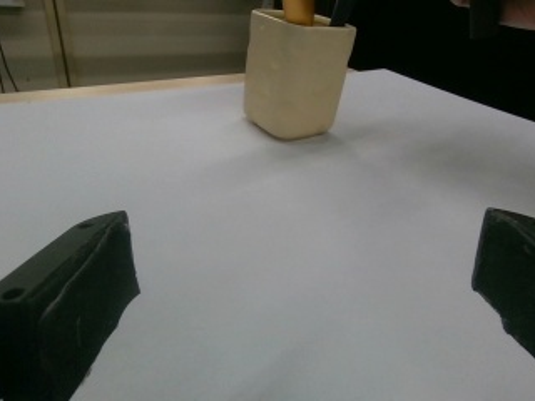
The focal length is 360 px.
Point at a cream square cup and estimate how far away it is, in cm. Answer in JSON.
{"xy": [298, 54], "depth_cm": 31.4}
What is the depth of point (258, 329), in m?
0.181
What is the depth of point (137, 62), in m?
1.488
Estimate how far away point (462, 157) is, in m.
0.395
